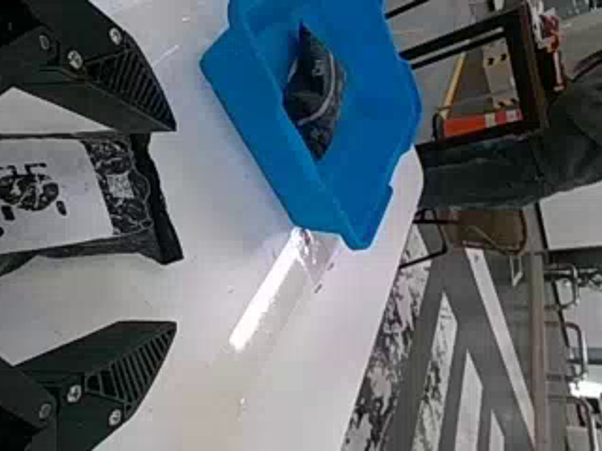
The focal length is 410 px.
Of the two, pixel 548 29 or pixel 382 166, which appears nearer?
pixel 382 166

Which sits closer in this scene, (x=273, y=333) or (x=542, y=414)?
(x=273, y=333)

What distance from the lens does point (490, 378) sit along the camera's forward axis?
3.923 meters

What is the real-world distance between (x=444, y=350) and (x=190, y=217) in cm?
305.8

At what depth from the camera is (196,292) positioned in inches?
12.29

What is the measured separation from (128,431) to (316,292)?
0.743 ft

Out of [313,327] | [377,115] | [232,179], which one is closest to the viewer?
[232,179]

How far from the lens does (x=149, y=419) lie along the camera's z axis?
26.8 centimetres

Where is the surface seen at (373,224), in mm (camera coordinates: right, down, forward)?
(72, -1, 406)

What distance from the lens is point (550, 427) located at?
18.750ft

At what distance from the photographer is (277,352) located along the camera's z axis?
0.374 metres

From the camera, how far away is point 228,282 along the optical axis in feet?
1.112

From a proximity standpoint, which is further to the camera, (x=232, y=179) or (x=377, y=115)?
(x=377, y=115)

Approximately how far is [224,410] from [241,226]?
14.9cm

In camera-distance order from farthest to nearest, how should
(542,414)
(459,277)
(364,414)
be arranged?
(542,414) > (459,277) > (364,414)

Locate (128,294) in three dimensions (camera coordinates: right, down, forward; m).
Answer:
(-0.111, 0.045, 0.269)

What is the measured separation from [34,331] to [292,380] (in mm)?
230

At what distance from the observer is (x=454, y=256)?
11.618 ft

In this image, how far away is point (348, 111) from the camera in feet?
1.877

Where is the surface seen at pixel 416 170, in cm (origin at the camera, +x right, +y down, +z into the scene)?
(21.4, -10.3, 74.8)

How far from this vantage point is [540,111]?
3.723 feet

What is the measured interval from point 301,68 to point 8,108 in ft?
0.934

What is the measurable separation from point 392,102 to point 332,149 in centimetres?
11.7
